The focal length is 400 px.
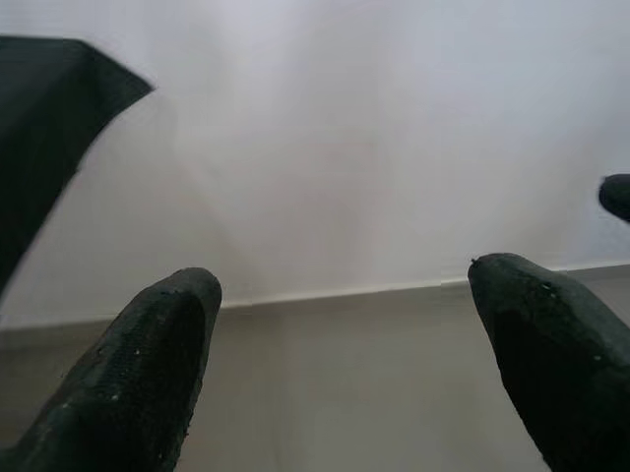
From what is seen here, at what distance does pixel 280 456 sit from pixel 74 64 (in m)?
0.745

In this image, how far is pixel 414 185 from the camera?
833 mm

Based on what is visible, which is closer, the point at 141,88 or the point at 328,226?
the point at 141,88

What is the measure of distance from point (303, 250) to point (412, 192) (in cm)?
26.5

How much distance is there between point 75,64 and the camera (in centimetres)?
46.6

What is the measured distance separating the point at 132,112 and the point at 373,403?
0.723 m

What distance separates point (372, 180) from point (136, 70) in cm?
45.5

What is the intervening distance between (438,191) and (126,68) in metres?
0.620

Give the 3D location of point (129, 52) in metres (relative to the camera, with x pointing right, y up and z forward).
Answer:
(-0.258, 0.250, 0.545)

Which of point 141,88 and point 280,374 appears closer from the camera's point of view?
point 141,88

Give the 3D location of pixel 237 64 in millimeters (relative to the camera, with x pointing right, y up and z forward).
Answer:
(-119, 253, 591)

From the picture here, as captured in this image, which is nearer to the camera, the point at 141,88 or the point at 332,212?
the point at 141,88

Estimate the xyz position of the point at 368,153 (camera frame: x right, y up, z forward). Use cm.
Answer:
(9.5, 15.4, 76.2)

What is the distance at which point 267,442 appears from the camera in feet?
2.624

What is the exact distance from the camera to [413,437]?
2.700ft

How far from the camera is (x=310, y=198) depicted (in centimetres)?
80.0

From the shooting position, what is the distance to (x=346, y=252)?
91.8cm

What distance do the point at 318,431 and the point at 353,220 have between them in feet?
1.448

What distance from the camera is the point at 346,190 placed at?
805 mm

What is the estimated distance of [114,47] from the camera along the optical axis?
1.762ft

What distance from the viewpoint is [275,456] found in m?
0.788
